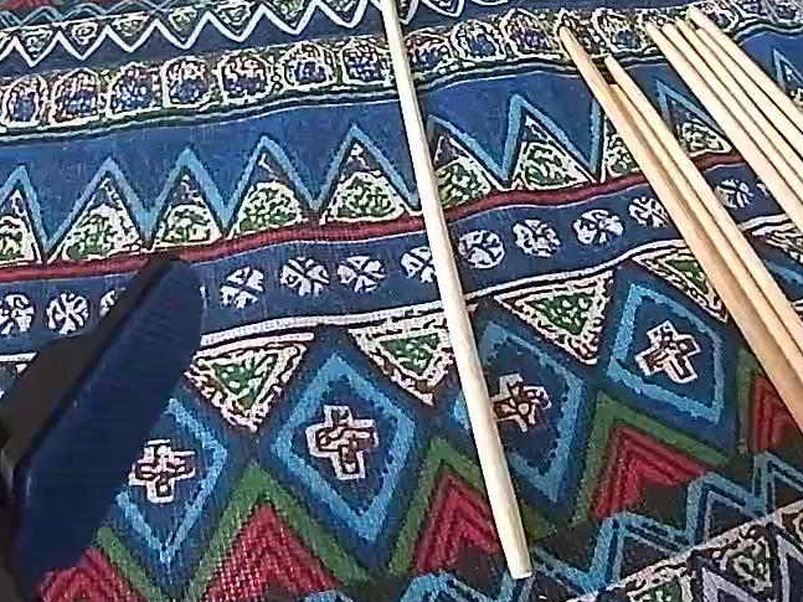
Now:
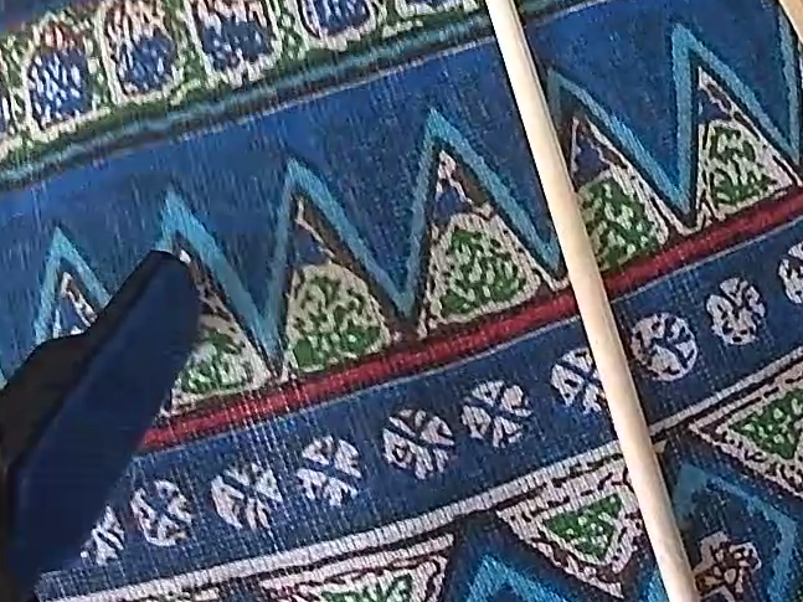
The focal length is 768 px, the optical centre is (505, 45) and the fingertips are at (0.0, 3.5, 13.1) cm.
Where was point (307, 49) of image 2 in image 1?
[285, 90]
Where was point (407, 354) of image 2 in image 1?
[310, 230]
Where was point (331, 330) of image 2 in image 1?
[266, 213]
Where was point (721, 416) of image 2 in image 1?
[519, 295]
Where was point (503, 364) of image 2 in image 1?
[371, 248]
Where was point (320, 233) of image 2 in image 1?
[273, 169]
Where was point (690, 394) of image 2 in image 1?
[496, 277]
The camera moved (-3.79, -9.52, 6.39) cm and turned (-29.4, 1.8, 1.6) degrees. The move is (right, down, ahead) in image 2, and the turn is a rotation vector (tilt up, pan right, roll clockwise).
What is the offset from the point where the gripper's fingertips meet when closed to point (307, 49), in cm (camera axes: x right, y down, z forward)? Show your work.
Same point in image 1: (285, 90)
Lens distortion: small
With the camera's turn undone = (285, 90) rotated by (29.4, -1.8, -1.6) degrees = (228, -324)
Disparity in y = -324 − 49 = -373 px
Pixels from centre = -324 − 45 = -369 px
Depth = (focal length × move down − pixels from centre × move ahead) / disparity = (768 × (-9.52) − (-369) × 6.39) / (-373) = (-7311.36 − (-2357.91)) / (-373) = -4953.45 / (-373) = 13.3 cm
Right of the camera = (x − centre x) × depth / focal length = (307 − 505) × 13.3 / 768 = -3.4 cm
Down from the camera = (y − centre y) × depth / focal length = (49 − 45) × 13.3 / 768 = 0.1 cm
From the fingertips = (right, down, depth) − fingertips = (-3.4, 0.1, 13.3) − (0.0, 3.5, 13.1) = (-3.4, -3.4, 0.2) cm
Would closing now pinch that exact spot? no
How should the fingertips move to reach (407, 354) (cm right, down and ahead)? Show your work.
Same point in image 1: (310, 230)
Lens distortion: significant, but it mostly cancels in the depth
With the camera's turn undone = (310, 230) rotated by (29.4, -1.8, -1.6) degrees = (281, -167)
Disparity in y = -167 − 354 = -521 px
Pixels from centre = -167 − 45 = -212 px
Depth = (focal length × move down − pixels from centre × move ahead) / disparity = (768 × (-9.52) − (-212) × 6.39) / (-521) = (-7311.36 − (-1354.68)) / (-521) = -5956.68 / (-521) = 11.4 cm
Right of the camera ≈ -1.6 cm
Down from the camera ≈ 4.9 cm
From the fingertips = (right, down, depth) − fingertips = (-1.6, 4.9, 11.4) − (0.0, 3.5, 13.1) = (-1.6, 1.4, -1.7) cm
Would closing now pinch that exact spot? yes
